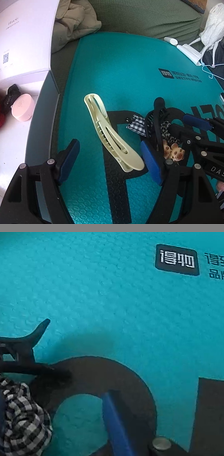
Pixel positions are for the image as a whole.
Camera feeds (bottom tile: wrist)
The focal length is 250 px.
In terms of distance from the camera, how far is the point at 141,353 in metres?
0.161

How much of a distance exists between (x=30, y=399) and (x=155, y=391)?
0.072 m

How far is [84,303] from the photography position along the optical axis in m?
0.184

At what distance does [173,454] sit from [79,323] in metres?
0.118

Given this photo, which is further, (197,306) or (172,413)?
(197,306)

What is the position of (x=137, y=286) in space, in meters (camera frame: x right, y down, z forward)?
(0.021, -0.044, 0.193)

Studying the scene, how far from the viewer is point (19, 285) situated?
0.647 feet

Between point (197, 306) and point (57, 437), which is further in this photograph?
point (197, 306)

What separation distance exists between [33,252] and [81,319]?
0.098 meters

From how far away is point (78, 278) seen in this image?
0.655 ft

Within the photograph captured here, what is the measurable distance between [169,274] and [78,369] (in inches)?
4.30

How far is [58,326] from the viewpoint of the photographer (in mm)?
173

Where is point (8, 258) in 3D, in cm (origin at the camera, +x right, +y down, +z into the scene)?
(-9.9, -8.4, 21.9)

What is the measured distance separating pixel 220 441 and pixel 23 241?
247 mm

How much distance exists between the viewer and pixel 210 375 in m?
0.151

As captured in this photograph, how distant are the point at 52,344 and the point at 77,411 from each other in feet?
0.167

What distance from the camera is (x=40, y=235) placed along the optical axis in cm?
23.6

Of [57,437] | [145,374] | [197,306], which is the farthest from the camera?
[197,306]

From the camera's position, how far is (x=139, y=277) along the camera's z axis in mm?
198

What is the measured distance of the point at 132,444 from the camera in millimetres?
84

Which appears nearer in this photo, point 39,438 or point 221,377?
point 39,438

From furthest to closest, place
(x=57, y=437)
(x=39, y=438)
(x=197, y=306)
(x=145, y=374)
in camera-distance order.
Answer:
(x=197, y=306) → (x=145, y=374) → (x=57, y=437) → (x=39, y=438)

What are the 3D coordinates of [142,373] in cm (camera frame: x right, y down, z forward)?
(1.9, 1.8, 15.3)
